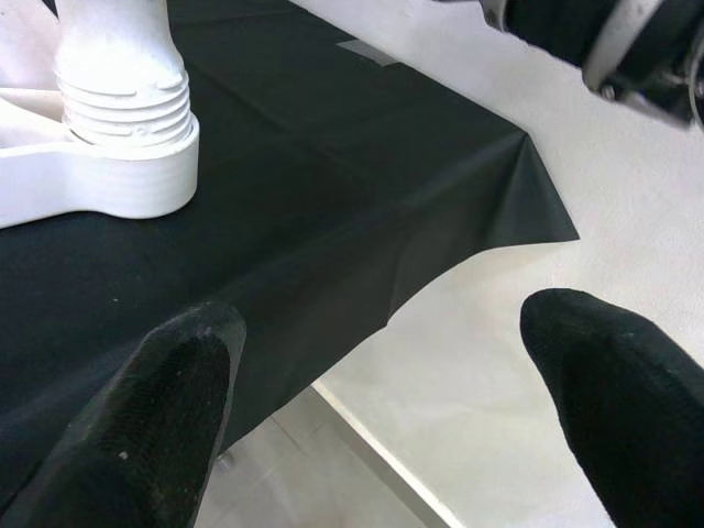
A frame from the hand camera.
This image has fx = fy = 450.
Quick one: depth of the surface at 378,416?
0.761 m
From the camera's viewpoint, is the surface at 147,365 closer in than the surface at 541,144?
Yes
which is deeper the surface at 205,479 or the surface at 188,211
The surface at 188,211
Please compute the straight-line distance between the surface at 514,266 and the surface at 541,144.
0.130 m
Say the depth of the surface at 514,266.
0.474 m
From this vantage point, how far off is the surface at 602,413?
0.072 m
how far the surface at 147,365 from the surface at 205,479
0.021 m
